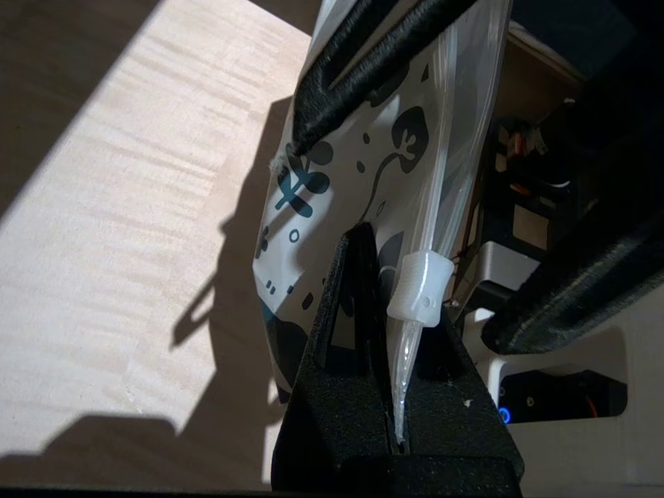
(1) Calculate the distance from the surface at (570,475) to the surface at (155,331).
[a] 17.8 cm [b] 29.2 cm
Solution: [b] 29.2 cm
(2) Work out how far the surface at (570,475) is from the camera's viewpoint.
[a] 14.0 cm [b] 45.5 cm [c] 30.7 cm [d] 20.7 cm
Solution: [c] 30.7 cm
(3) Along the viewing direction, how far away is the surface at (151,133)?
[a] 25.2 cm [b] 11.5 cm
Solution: [a] 25.2 cm
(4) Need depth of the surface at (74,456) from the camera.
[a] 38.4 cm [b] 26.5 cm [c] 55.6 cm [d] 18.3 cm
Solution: [d] 18.3 cm
